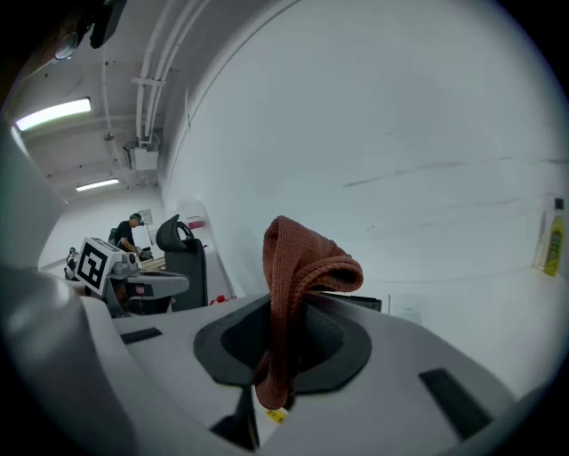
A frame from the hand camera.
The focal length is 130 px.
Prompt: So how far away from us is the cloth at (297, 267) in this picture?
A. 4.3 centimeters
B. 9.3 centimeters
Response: B

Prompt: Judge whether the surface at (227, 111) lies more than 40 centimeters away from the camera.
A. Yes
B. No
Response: A

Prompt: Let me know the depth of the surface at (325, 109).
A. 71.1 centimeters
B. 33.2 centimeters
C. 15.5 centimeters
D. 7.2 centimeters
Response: B

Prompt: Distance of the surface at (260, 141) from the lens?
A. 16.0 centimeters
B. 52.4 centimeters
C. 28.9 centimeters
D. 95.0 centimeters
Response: B

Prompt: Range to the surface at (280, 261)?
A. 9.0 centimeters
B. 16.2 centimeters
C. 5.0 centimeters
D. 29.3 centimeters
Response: A

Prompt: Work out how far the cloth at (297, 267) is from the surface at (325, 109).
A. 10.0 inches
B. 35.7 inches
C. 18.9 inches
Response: C

